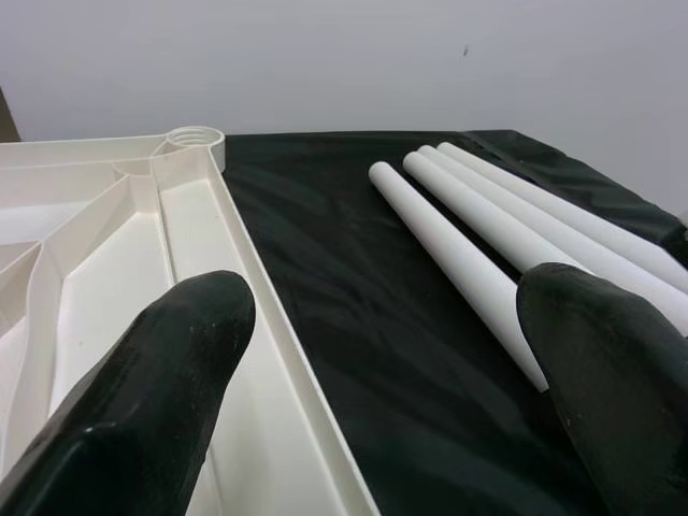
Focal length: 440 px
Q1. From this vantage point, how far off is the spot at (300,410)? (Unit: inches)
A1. 7.6 inches

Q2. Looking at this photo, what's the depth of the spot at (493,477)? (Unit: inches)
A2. 7.1 inches

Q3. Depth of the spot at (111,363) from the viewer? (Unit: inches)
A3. 2.4 inches

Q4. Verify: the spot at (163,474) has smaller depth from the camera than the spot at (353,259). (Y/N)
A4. Y

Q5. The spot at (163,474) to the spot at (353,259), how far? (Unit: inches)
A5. 10.5 inches

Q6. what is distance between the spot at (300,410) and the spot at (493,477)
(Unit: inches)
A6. 3.4 inches

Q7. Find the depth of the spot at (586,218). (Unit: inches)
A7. 13.8 inches

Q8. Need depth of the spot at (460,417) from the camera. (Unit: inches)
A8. 8.2 inches

